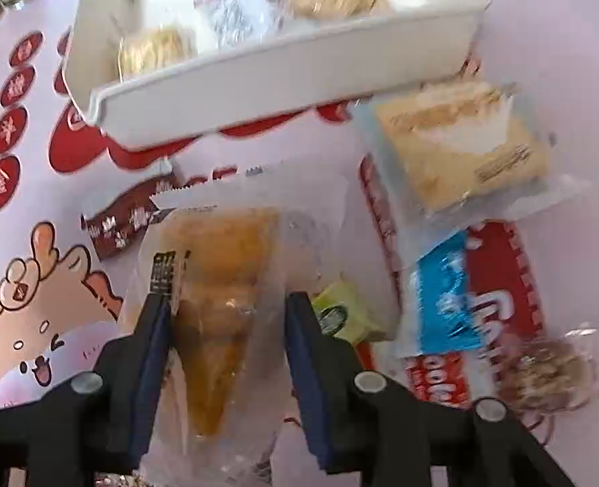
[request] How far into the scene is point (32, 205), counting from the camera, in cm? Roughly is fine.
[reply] about 31 cm
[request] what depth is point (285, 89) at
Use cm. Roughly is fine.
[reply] about 28 cm
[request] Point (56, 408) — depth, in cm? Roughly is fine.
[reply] about 6 cm
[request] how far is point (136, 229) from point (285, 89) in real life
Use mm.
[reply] about 146 mm
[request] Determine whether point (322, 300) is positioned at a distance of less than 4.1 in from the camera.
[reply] no
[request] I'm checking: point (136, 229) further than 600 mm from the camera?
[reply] no
